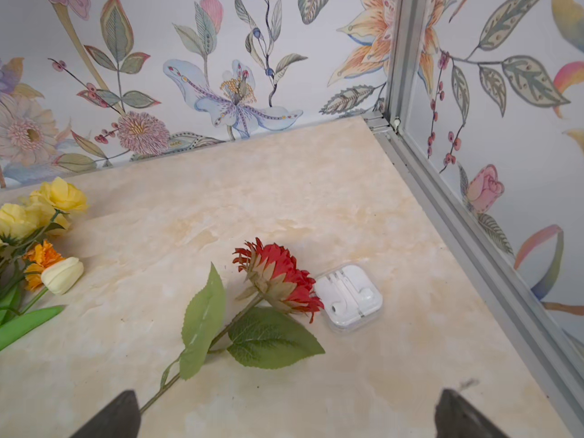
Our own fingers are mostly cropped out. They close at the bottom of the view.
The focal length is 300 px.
Would you need to slide right to line up with the single-bloom stem at (256, 300)?
[A] Yes
[B] No
B
How far forward, along the gripper's axis, is the single-bloom stem at (256, 300) from the tips of the jaws?
[A] 5.2 cm
[B] 2.8 cm
[C] 9.6 cm
[D] 17.8 cm
D
what sideways move puts the gripper in line with the red bloom at (283, 283), in cm?
Left 0.5 cm.
Estimate how much forward motion is left before the fingertips draw level with the red bloom at (283, 283).
[A] 16.6 cm
[B] 8.0 cm
A
